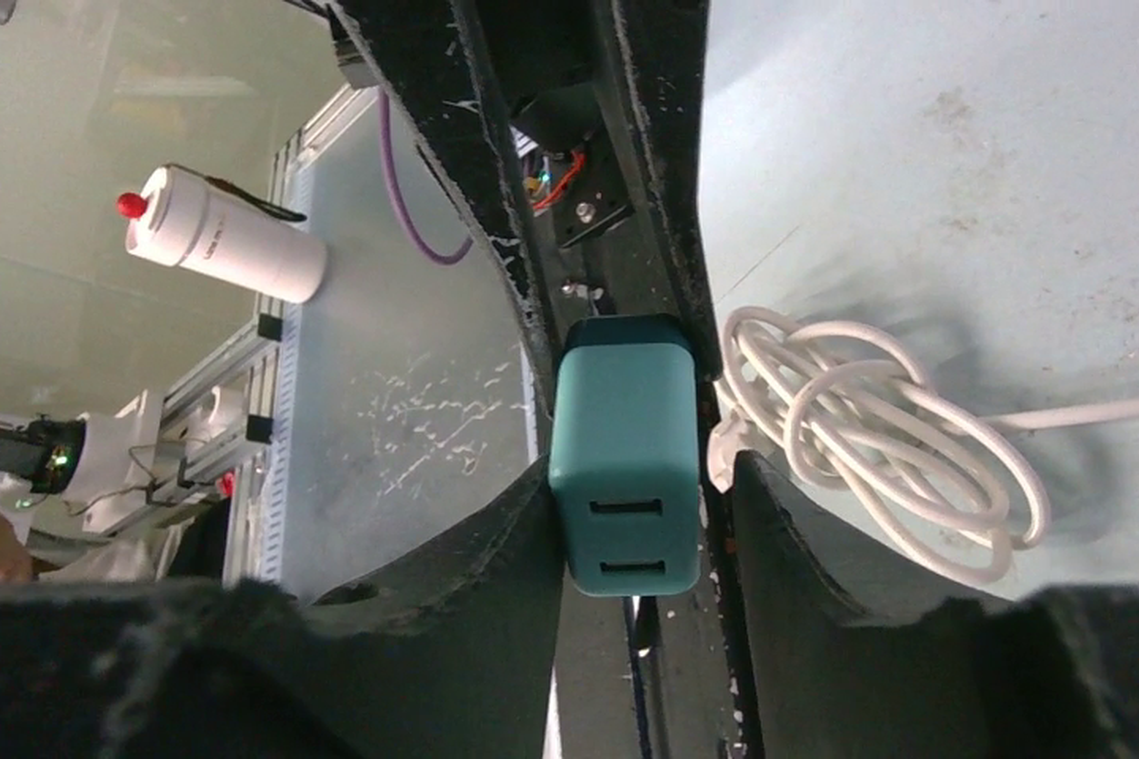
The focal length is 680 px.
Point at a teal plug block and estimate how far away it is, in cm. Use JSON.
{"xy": [625, 402], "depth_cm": 12.3}
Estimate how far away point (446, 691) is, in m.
0.067
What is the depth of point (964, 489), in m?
0.278
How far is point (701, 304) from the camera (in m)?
0.135
